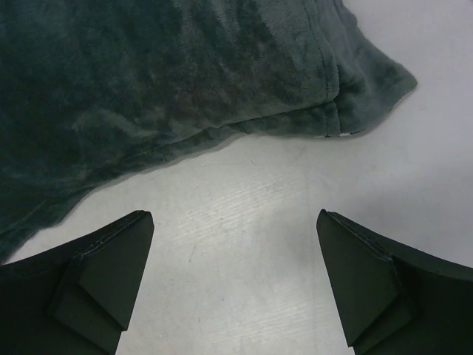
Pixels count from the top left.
lateral offset of the plush fabric seen at (117, 88) from the gripper fingers?
Maybe 9.1cm to the left.

After going 31cm forward, am I still short of the plush fabric seen at (117, 88)?
no

